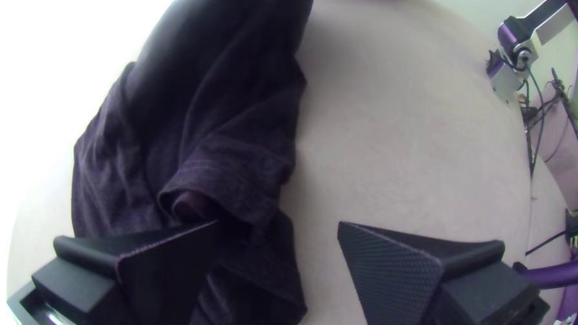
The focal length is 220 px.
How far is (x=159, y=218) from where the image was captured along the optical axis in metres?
0.152

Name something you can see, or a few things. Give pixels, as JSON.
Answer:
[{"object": "stitched hem", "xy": [201, 172]}]

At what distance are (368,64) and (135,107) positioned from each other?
0.259m

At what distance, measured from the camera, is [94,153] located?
6.32 inches

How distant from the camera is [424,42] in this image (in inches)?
11.01

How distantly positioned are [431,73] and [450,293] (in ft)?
1.014

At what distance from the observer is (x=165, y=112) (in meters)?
0.169

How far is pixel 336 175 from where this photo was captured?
7.44 inches

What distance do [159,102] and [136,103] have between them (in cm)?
2.3

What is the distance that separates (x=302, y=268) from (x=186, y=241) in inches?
4.48

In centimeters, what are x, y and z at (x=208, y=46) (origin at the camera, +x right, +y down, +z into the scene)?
(-6.4, -9.6, 15.6)

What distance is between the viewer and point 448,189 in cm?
18.4

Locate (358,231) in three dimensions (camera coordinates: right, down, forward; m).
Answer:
(0.031, 0.030, 0.091)

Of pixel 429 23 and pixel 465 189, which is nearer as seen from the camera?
pixel 465 189

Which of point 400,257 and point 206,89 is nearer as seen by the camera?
point 400,257

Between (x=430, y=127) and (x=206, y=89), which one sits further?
(x=430, y=127)

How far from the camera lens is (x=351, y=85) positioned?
0.229 m

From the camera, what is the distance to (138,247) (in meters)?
0.047
